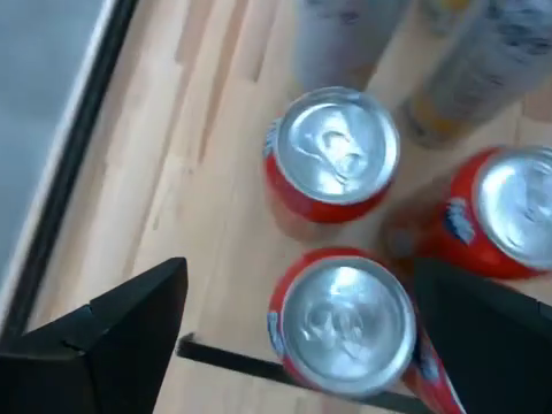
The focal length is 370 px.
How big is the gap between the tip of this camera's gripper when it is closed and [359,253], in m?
0.057

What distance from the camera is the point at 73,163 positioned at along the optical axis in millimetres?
432

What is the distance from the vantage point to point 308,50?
0.673 ft

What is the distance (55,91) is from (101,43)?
1128mm

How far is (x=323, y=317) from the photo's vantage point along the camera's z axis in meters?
0.149

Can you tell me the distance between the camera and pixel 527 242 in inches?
6.21

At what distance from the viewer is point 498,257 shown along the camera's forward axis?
161mm

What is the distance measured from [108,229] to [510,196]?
1.302 ft

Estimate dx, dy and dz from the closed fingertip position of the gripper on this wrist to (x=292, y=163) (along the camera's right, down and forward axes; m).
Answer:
(-0.001, -0.039, 0.055)

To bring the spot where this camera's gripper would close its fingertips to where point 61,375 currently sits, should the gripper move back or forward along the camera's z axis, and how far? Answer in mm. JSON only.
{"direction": "back", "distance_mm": 58}

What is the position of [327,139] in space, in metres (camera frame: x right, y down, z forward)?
(0.023, -0.030, 0.166)

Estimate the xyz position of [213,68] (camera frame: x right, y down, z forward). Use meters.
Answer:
(-0.078, -0.172, 0.462)

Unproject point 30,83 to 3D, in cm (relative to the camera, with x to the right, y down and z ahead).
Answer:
(-92.8, -46.7, 138.0)

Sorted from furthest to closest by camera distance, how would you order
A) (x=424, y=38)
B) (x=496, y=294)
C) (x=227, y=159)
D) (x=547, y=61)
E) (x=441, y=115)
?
(x=227, y=159) → (x=424, y=38) → (x=441, y=115) → (x=547, y=61) → (x=496, y=294)

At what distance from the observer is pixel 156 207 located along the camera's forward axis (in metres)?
0.430

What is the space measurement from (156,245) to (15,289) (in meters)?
0.159

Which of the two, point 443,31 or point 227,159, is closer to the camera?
point 443,31

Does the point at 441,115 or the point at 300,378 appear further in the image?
the point at 441,115

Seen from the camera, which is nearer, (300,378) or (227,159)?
(300,378)

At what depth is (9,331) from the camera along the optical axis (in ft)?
1.296

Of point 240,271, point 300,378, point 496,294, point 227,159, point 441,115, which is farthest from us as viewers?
point 227,159

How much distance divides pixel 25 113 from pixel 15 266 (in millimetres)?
1219

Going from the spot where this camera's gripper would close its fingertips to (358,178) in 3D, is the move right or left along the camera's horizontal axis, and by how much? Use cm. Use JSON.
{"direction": "right", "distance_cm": 2.7}

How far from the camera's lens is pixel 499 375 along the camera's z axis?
7.3 centimetres

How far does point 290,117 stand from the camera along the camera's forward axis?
16.9 cm

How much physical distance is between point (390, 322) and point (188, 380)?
31.7 cm

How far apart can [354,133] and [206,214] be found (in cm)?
29.0
